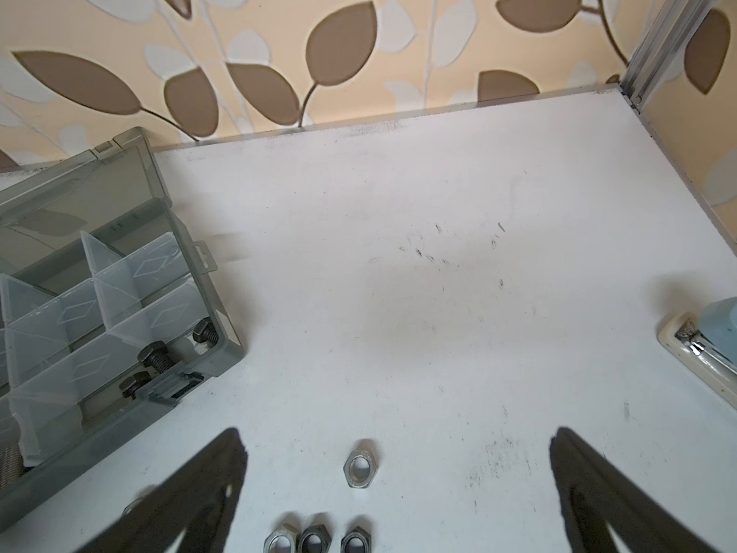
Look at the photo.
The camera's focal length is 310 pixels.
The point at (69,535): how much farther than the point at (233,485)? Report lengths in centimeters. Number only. 17.6
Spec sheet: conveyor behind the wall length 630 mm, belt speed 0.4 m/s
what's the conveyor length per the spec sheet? The conveyor is listed as 630 mm long.
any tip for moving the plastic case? Close the lid first and keep the case level so the bolts inside don't spill out.
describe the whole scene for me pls A white, slightly scuffed surface sits against walls papered with a brown and beige leaf pattern. An open divided plastic case holding dark bolts is on the left, and some metal nuts lie near the bottom. A pale blue and cream object with metal parts is partly visible at the right edge, and two dark gripper fingers reach in from below.
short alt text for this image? Robot gripper over a white surface with loose hardware and an open compartment case.
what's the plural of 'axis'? The plural of 'axis' is 'axes'.
